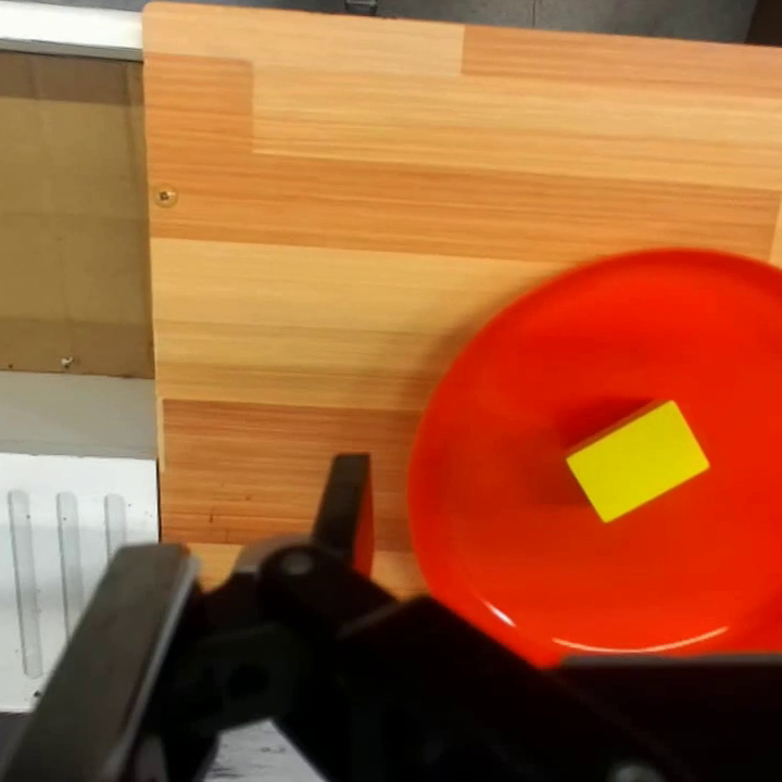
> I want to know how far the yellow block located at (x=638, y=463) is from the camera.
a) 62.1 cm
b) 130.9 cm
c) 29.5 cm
c
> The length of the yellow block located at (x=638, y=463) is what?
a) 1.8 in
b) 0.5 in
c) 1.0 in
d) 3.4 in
a
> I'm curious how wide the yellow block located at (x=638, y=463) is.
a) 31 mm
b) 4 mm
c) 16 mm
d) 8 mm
a
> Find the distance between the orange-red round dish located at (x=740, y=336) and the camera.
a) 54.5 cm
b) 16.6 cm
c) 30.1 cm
c
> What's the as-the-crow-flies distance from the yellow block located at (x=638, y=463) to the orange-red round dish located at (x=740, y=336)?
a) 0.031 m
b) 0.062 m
b
